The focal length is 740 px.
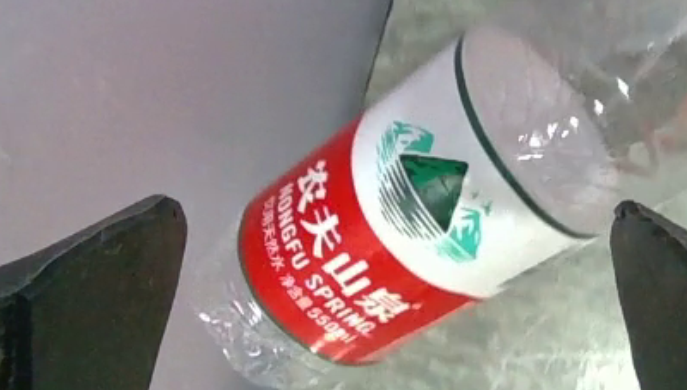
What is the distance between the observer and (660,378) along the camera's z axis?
0.381ft

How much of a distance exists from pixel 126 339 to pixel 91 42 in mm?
108

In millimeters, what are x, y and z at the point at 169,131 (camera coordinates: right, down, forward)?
(-54, -21, 242)

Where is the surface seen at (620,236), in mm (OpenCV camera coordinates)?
(53, 8, 138)

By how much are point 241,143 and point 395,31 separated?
68 mm

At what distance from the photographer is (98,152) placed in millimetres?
226

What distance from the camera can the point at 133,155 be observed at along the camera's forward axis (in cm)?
23.6

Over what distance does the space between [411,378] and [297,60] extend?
0.121 metres

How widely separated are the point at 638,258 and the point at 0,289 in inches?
3.89

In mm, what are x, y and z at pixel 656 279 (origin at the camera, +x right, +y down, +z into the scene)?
(51, 14, 117)

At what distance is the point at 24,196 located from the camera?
0.215 metres

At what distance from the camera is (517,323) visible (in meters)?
0.239

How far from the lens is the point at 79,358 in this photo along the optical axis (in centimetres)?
11.3

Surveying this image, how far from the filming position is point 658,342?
11.7 centimetres

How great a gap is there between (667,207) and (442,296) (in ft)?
0.233

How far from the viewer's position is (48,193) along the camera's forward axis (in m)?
0.221

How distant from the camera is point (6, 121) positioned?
0.657 feet

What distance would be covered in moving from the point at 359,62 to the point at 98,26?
0.107 metres
